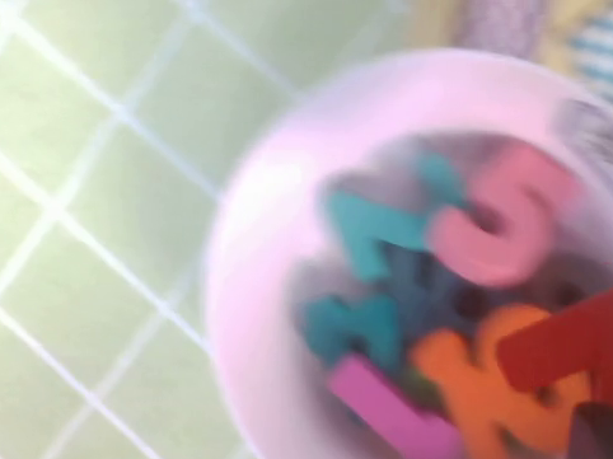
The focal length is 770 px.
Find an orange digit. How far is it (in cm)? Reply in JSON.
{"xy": [499, 407], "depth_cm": 20.5}
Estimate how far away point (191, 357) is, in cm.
24.6
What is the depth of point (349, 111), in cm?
20.6
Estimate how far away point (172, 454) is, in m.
0.249
